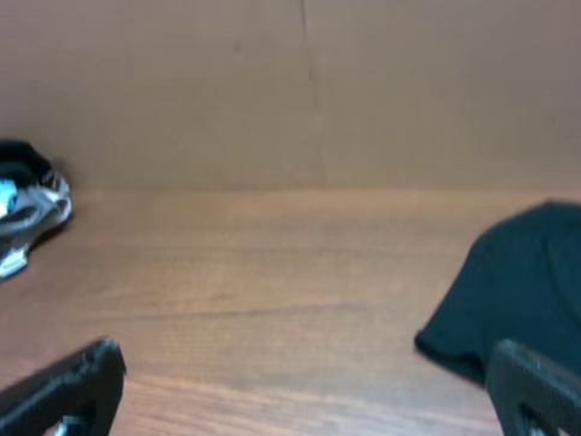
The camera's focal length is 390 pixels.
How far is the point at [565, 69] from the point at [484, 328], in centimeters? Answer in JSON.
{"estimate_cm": 35.4}
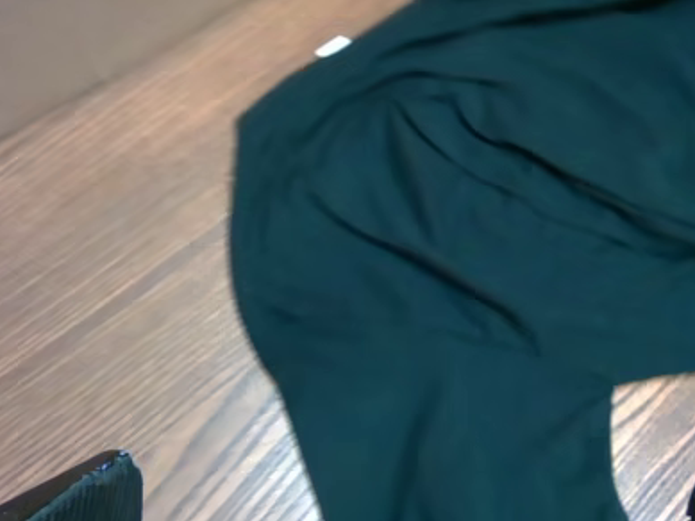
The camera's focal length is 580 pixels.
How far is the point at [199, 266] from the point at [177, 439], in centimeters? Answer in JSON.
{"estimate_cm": 10.5}
